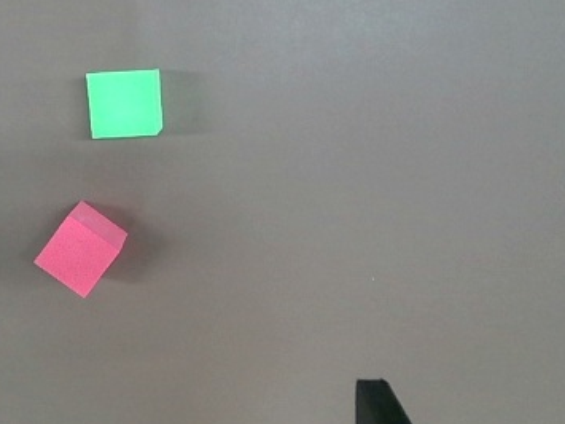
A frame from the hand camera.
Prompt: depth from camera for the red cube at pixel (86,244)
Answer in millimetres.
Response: I'd estimate 584 mm.

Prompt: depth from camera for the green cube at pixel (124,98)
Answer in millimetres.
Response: I'd estimate 563 mm.

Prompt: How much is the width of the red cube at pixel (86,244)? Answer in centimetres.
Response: Around 5.9 cm across.

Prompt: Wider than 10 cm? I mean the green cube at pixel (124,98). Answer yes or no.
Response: no

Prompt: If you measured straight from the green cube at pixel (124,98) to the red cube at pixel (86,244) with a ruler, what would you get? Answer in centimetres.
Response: Just about 14.3 cm.

